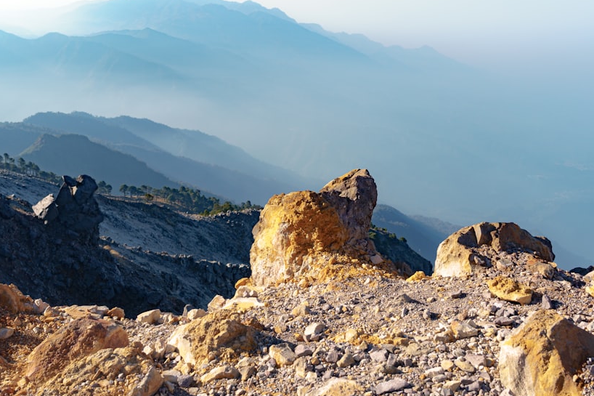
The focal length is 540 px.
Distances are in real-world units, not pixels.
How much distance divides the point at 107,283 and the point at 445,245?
34245 millimetres

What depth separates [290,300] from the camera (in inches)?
520

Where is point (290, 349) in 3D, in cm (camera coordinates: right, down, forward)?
(-11, 273, 972)

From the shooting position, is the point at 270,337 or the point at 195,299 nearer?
the point at 270,337

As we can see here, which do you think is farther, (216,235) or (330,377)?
(216,235)

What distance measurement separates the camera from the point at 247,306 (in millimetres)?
13401

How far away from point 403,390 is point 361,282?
5.47m

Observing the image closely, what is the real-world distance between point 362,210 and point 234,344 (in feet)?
35.1

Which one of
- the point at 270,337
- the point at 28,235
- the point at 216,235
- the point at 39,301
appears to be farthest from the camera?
the point at 216,235

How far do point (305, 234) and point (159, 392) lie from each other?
8696 millimetres

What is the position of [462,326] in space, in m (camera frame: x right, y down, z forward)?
(2.97, 2.30, 9.58)

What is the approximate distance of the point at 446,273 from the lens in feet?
46.1

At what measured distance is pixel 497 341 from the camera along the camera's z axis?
29.8 ft

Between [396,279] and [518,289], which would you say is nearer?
[518,289]

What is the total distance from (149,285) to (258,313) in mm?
35940

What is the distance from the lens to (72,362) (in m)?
9.18

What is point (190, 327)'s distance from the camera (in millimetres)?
10367

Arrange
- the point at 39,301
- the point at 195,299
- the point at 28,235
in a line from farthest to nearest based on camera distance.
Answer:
the point at 195,299 > the point at 28,235 > the point at 39,301

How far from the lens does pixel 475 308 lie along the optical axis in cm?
1070

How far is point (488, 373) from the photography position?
8.15m

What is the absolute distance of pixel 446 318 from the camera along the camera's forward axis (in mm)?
10482

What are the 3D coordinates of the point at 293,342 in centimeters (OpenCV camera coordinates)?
(-6, 278, 1032)

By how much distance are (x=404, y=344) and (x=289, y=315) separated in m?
3.10
